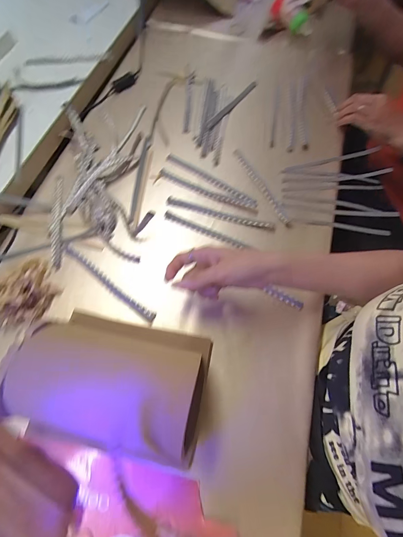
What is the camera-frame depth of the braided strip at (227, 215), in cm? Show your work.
Edge pixels: (166, 200), (275, 229)
Actual span across the line of sight ≈ 19.6 cm
Apparent span = √((275 − 166)² + (229 − 200)²) = 113 px
Focal length ≈ 290 px
Distance = focal length × actual span / apparent span = 290 × 19.6 / 113 = 50.3 cm
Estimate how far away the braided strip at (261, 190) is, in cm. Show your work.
Edge pixels: (235, 149), (290, 227)
Actual span across the line of sight ≈ 17.5 cm
Apparent span = √((290 − 235)² + (227 − 149)²) = 95 px
Distance = focal length × actual span / apparent span = 290 × 17.5 / 95 = 53.4 cm
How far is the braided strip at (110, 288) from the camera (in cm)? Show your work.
Edge pixels: (64, 248), (154, 320)
Actual span across the line of sight ≈ 18.0 cm
Apparent span = √((154 − 64)² + (320 − 248)²) = 115 px
Distance = focal length × actual span / apparent span = 290 × 18.0 / 115 = 45.4 cm
